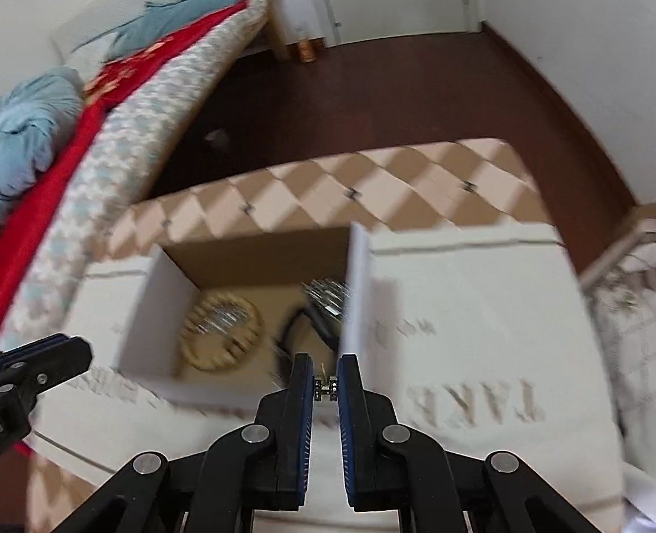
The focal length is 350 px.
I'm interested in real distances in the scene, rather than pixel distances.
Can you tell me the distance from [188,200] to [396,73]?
137.8cm

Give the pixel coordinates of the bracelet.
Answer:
(221,329)

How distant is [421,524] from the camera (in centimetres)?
4.6

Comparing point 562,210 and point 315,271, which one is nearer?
point 315,271

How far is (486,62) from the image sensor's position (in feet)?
4.492

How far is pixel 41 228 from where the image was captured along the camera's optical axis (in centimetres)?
46.4

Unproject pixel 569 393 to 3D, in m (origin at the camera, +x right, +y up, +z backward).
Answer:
(0.175, -0.090, -0.198)

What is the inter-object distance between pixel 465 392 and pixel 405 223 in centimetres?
16.4

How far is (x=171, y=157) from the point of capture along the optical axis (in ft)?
4.727

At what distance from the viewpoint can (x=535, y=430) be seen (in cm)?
19.1

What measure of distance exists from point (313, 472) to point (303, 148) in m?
1.152

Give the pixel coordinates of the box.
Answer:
[155,298]

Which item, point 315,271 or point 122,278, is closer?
point 315,271

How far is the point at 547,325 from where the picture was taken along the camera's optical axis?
232 mm

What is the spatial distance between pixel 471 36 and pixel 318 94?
1.048 meters

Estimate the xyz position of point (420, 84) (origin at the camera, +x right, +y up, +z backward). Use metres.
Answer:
(0.396, 0.777, -1.323)

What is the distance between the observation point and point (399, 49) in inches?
63.41

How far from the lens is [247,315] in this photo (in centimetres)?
30.1

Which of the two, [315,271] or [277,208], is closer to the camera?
[315,271]
